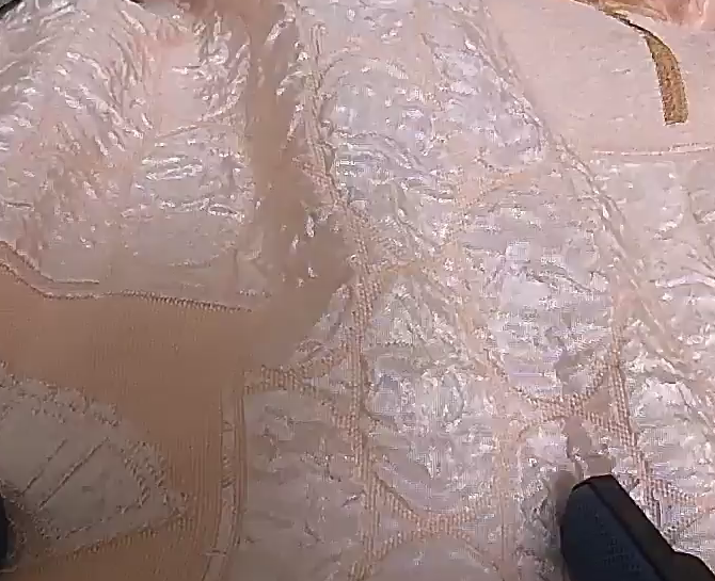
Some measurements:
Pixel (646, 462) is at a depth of 112 millimeters.
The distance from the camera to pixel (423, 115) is 131 millimeters.
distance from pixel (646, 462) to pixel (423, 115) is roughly 81 millimeters
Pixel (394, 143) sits 126 millimeters from the camera.
